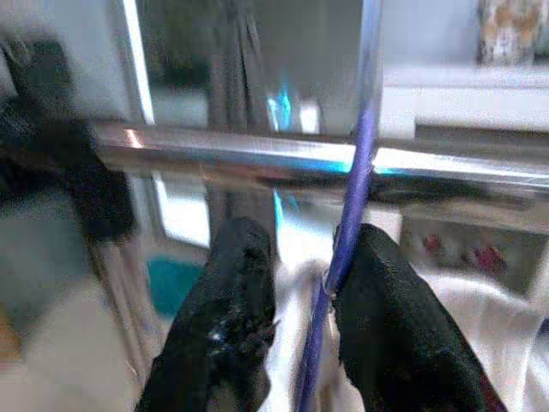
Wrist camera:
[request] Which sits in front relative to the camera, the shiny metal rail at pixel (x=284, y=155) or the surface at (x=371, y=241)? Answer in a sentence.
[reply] Of the two, the shiny metal rail at pixel (x=284, y=155) and the surface at (x=371, y=241), the one nearest the camera is the surface at (x=371, y=241).
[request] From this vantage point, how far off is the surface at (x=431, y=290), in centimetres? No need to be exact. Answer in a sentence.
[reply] In this image, the depth of the surface at (x=431, y=290) is roughly 7 centimetres.
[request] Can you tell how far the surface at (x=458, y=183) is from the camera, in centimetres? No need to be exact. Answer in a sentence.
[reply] In this image, the depth of the surface at (x=458, y=183) is roughly 10 centimetres.
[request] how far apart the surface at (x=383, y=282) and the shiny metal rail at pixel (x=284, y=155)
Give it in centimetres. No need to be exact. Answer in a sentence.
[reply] The distance of the surface at (x=383, y=282) from the shiny metal rail at pixel (x=284, y=155) is about 6 centimetres.
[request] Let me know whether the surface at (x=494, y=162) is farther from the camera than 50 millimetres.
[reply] Yes
